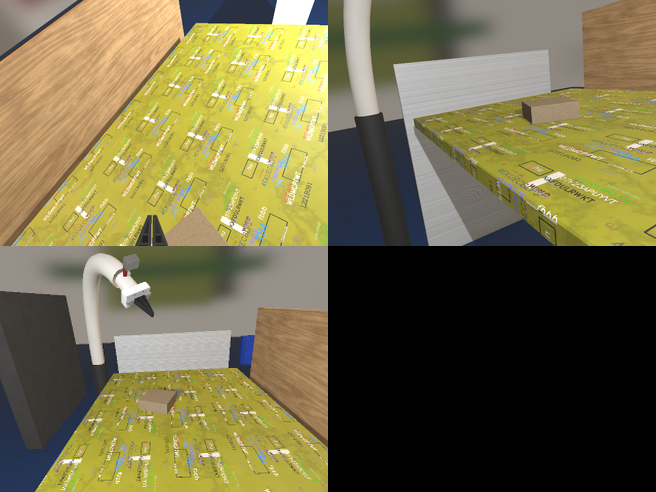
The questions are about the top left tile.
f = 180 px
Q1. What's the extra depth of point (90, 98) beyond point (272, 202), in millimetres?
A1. 253 mm

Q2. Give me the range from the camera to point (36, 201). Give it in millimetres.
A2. 582 mm

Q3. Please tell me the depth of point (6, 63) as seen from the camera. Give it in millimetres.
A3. 426 mm

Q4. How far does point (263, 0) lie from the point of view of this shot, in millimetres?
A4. 2157 mm

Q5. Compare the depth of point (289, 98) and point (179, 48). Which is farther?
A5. point (179, 48)

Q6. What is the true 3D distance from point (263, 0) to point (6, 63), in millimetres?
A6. 2572 mm

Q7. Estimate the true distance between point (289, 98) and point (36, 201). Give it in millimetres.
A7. 847 mm

